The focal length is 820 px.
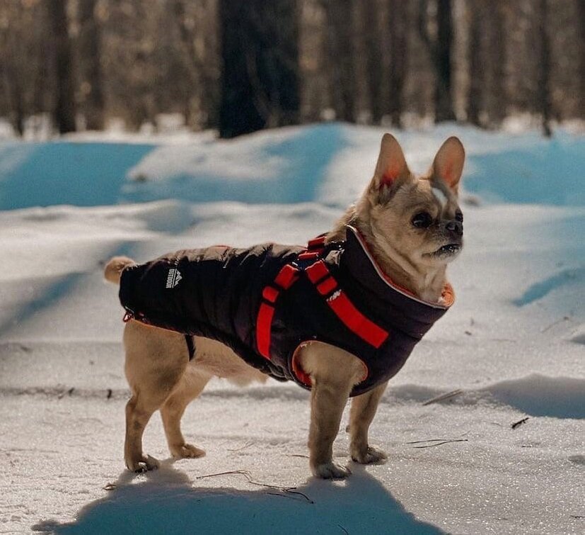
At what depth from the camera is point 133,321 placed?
3434 millimetres

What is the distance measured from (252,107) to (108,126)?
8.81m

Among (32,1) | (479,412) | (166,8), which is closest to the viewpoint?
(479,412)

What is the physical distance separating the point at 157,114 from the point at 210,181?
1280cm

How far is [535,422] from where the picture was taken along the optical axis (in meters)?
3.53

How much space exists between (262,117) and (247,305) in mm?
7429

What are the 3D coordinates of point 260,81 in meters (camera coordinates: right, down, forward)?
(-0.39, -2.30, 10.09)

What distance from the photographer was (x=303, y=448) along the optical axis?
3.50 meters

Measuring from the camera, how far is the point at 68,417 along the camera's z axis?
12.9 ft

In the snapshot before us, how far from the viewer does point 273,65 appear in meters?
10.1

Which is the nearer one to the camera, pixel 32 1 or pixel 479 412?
pixel 479 412

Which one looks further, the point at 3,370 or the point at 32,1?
the point at 32,1

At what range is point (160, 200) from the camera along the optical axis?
25.1ft

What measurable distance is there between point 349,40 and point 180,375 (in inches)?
550

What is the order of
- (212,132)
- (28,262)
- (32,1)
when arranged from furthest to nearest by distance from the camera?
(32,1)
(212,132)
(28,262)

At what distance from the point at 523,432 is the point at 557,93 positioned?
23.7 metres

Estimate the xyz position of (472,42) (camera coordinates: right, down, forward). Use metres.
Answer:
(4.53, -5.63, 20.52)

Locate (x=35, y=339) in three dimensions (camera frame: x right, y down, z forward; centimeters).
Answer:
(-147, 41, 468)

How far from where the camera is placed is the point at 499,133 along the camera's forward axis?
11.4 metres

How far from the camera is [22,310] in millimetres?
4973

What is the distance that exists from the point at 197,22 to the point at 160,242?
12793 mm

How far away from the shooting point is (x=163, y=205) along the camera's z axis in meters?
6.93

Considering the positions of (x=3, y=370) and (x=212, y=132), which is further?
(x=212, y=132)
